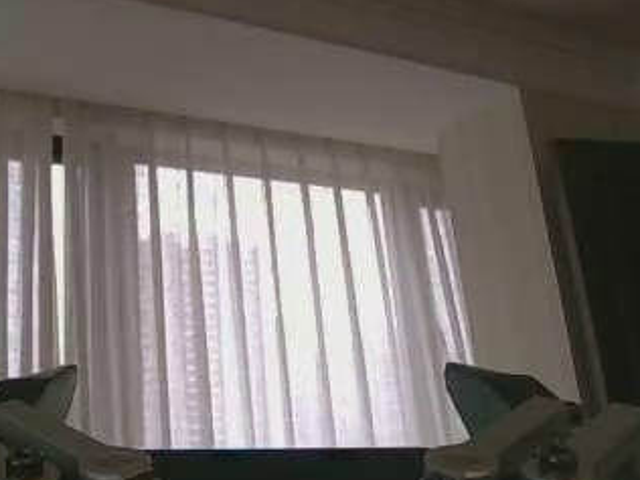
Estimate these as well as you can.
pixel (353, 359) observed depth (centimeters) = 315.9
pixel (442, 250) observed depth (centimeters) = 358.2
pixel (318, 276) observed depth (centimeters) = 316.8
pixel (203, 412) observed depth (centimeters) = 274.9
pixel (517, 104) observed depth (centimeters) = 272.6
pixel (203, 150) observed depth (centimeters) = 302.6
